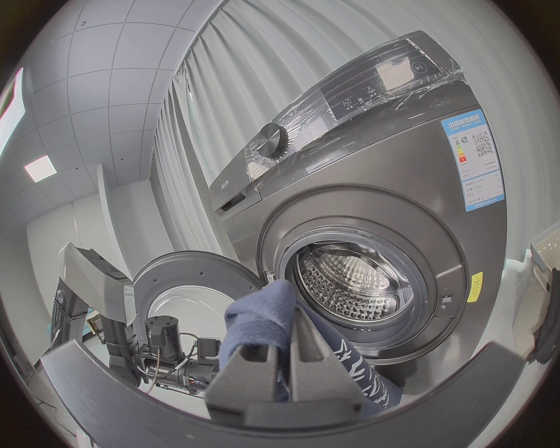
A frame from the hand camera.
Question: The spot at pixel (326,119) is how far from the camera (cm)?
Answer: about 17.4 cm

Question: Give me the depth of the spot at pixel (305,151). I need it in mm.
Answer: about 212 mm

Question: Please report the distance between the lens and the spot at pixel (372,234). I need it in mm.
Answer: about 203 mm

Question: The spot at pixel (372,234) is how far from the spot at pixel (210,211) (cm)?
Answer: about 138.1 cm

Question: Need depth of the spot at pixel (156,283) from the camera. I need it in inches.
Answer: about 11.9 in

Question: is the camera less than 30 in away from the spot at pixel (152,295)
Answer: yes

